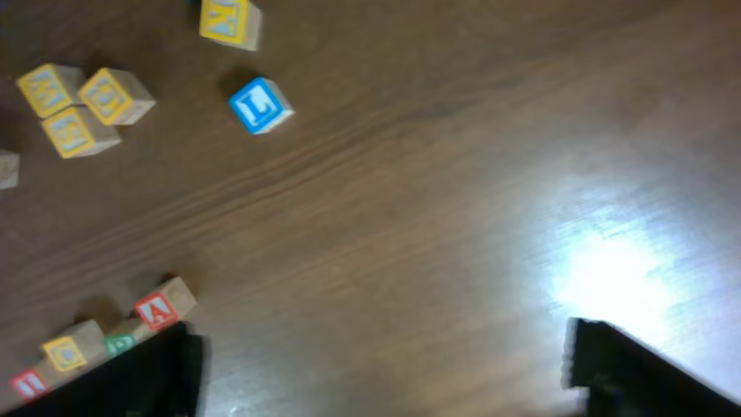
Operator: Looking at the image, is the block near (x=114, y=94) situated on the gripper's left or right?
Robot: Left
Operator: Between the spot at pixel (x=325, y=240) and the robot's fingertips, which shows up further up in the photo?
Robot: The spot at pixel (x=325, y=240)
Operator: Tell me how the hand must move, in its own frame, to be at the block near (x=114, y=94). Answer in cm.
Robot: 18.9cm left; 3.3cm up; 21.2cm forward
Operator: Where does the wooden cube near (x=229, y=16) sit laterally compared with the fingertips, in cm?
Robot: 9.7cm left
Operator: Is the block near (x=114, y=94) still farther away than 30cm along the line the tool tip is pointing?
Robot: No
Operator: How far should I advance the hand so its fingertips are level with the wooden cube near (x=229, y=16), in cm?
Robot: About 21.8cm
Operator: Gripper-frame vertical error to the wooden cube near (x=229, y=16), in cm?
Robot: 8.4cm up
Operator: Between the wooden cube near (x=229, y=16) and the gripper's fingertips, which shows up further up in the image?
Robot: The wooden cube near (x=229, y=16)
